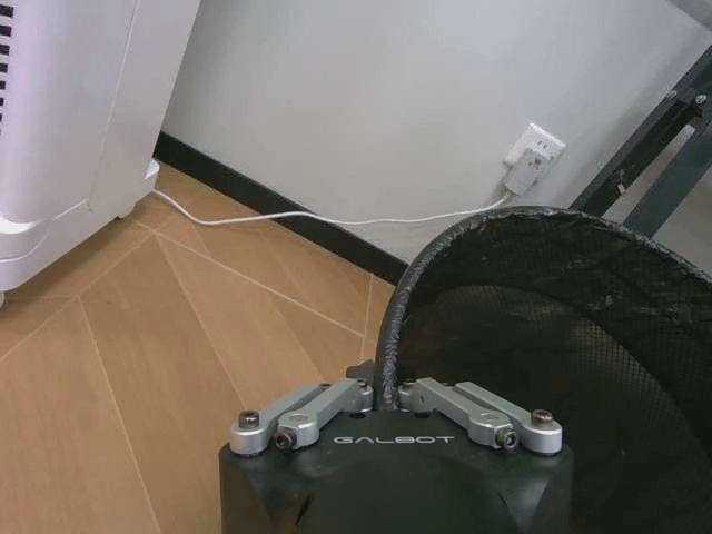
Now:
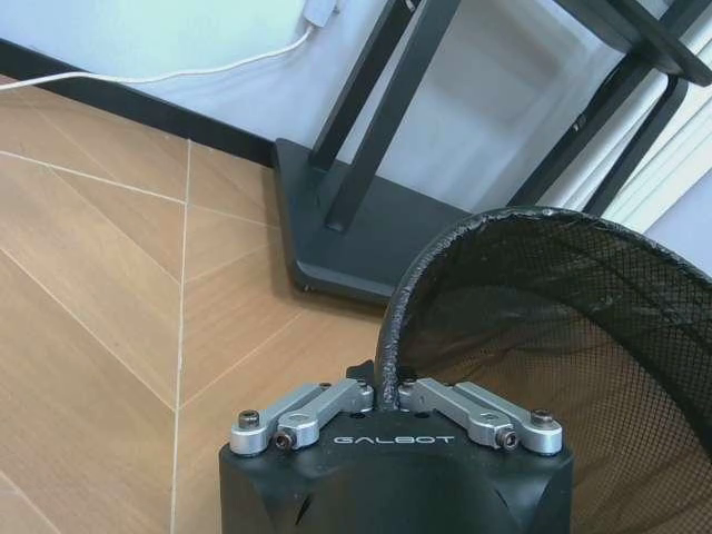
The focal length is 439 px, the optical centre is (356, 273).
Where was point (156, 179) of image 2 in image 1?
[342, 310]
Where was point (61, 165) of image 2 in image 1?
[273, 287]
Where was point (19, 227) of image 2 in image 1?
[235, 341]
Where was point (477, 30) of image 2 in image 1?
[683, 212]
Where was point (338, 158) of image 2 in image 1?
hidden
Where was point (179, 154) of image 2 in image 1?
[362, 286]
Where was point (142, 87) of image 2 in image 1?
[347, 226]
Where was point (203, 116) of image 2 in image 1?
[390, 256]
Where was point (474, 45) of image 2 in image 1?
[677, 225]
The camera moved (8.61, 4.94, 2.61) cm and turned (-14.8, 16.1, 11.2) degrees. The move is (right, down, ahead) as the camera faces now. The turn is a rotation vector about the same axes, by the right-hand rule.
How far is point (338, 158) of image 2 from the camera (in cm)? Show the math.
Match in image 1: hidden, so can't triangulate
Estimated depth ≈ 98.6 cm
